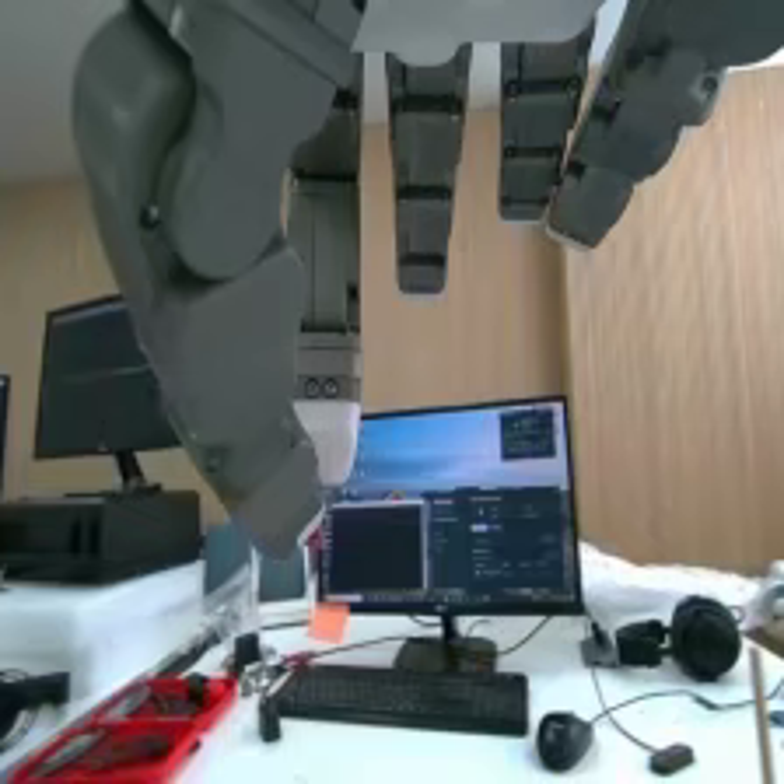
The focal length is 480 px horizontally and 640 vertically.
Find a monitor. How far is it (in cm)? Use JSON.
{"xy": [446, 512], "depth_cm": 100.8}
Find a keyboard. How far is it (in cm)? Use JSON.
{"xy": [484, 705], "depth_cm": 77.0}
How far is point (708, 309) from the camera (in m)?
2.377
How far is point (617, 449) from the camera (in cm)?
238.3
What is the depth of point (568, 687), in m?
0.844
